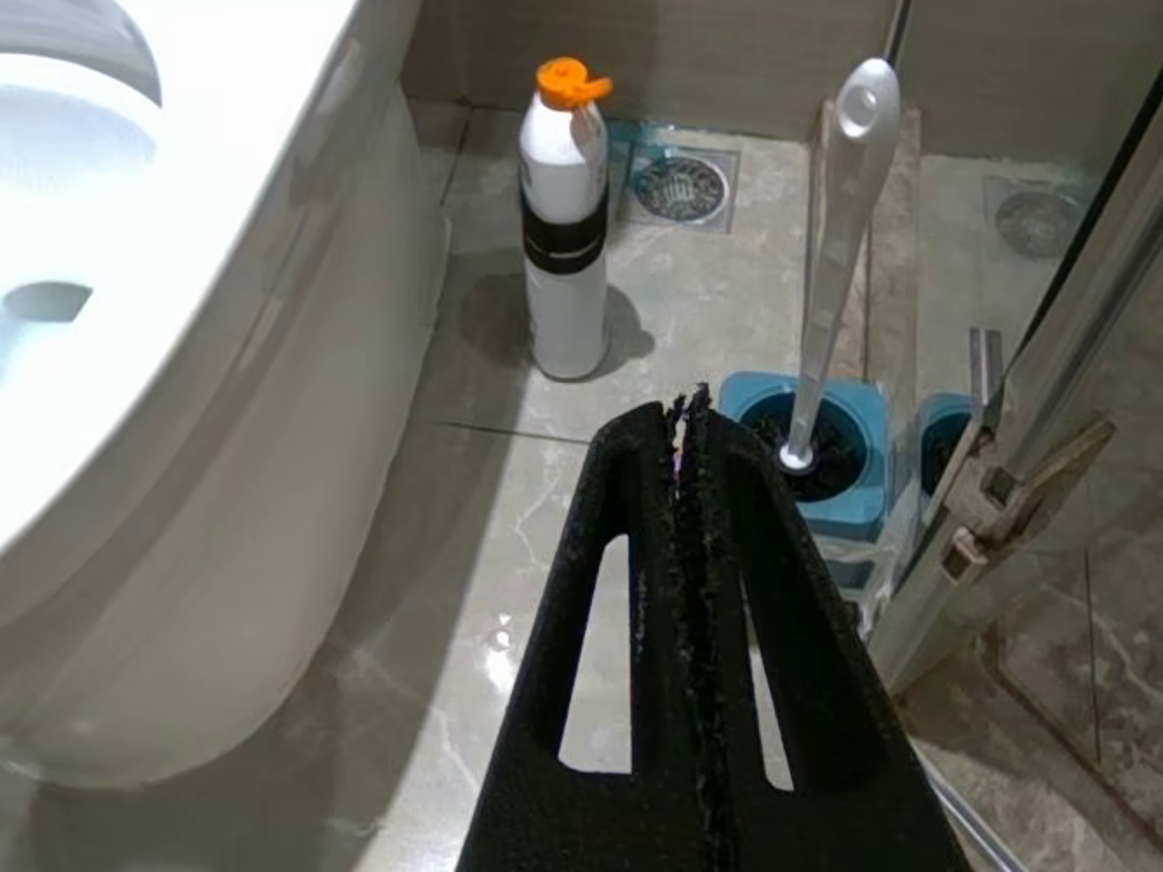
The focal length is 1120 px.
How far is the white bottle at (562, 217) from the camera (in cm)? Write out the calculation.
Actual size ≈ 5.7 cm
Endpoints: (523, 217), (607, 219)
Size in the image = √((607 − 523)² + (219 − 217)²) = 84 px
Depth = focal length × actual size ÷ size in the image = 1120 × 5.7 ÷ 84 = 76.0 cm
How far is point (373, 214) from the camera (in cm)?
77.4
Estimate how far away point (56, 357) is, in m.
0.412
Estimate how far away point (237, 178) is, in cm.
45.8
